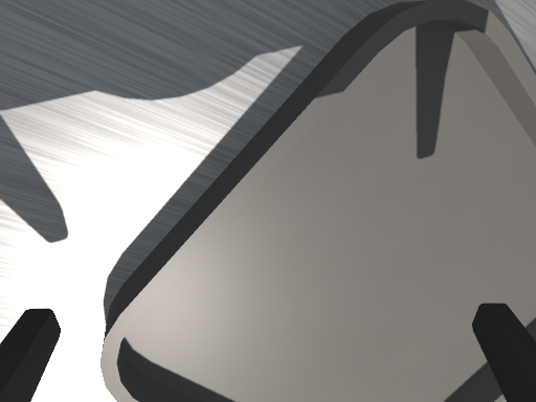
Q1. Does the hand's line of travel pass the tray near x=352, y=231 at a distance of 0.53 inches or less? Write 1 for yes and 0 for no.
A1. 0

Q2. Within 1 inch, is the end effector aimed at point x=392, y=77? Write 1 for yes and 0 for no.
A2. 0

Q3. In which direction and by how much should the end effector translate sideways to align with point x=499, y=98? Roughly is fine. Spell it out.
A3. Right three inches.

